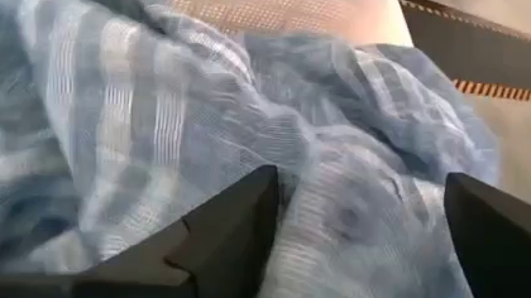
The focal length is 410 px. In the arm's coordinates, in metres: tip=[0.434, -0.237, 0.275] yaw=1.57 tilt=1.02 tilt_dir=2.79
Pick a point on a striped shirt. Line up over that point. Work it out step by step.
Striped shirt: pixel (347, 231)
Going straight down, the gripper lands at: (357, 199)
Offset right in the picture ≈ -0.003 m
Offset up in the picture ≈ -0.009 m
Picture right, in the arm's axes = (cos(yaw), sin(yaw)) = (cos(1.57), sin(1.57)) = (0.001, 1.000)
Picture up, in the arm's axes = (-sin(yaw), cos(yaw)) = (-1.000, 0.001)
Move = offset right · picture right + offset up · picture up = -0.003 · (0.001, 1.000) + (-0.009) · (-1.000, 0.001) = (0.009, -0.003) m
New position = tip + move = (0.434, -0.237) + (0.009, -0.003) = (0.443, -0.240) m
Length of the move = √(0.009² + (-0.003)²) = 0.009 m
Lined up to begin with (within 0.02 m)? 0.009 < 0.02, so yes
